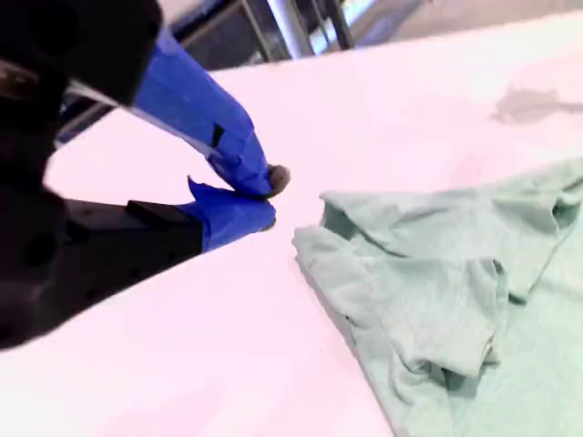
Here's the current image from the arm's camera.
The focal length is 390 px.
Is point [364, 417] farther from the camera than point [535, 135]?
no

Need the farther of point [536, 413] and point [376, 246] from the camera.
point [376, 246]

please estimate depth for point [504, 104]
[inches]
10.4 inches

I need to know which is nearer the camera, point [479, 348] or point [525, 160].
point [479, 348]

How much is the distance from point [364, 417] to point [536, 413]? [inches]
2.6 inches

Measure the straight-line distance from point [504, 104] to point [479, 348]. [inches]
7.3 inches

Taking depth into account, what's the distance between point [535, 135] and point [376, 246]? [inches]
4.7 inches

